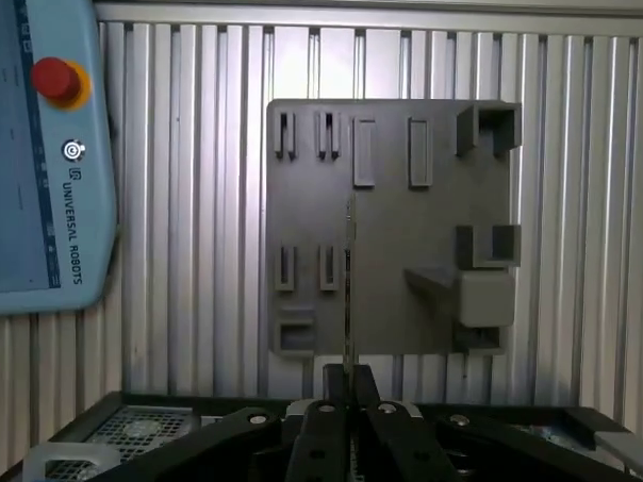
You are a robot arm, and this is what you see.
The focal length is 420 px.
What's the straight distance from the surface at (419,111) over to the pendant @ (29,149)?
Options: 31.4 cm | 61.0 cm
31.4 cm
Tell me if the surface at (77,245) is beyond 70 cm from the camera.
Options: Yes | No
No
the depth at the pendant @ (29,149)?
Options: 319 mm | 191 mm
319 mm
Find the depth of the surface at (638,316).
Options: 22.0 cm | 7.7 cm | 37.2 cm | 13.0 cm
37.2 cm
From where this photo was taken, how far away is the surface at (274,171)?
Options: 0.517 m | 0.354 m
0.354 m
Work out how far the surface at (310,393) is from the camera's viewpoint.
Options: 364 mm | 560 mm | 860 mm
364 mm
